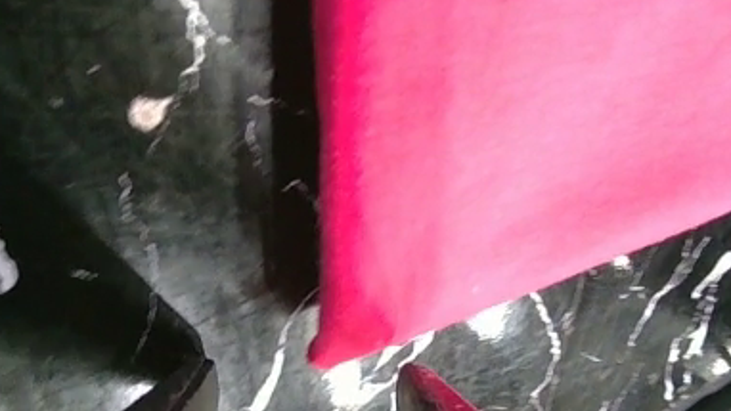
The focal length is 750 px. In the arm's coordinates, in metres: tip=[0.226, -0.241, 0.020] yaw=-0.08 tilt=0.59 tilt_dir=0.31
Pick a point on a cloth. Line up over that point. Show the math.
Cloth: at (523, 14)
Where the gripper would land: (271, 344)
Gap right in the image ≈ 0.040 m
Gap up in the image ≈ 0.067 m
Image right, in the arm's axes = (cos(yaw), sin(yaw)) = (cos(-0.08), sin(-0.08)) = (0.997, -0.080)
Image up, in the arm's axes = (-sin(yaw), cos(yaw)) = (0.080, 0.997)
Move = gap right · image right + gap up · image up = 0.040 · (0.997, -0.080) + 0.067 · (0.080, 0.997) = (0.045, 0.064) m
Goal = tip + move = (0.226, -0.241) + (0.045, 0.064) = (0.271, -0.177) m
Length of the move = √(0.045² + 0.064²) = 0.078 m
Lined up before the move (within 0.02 m)? 0.078 ≥ 0.02, so no
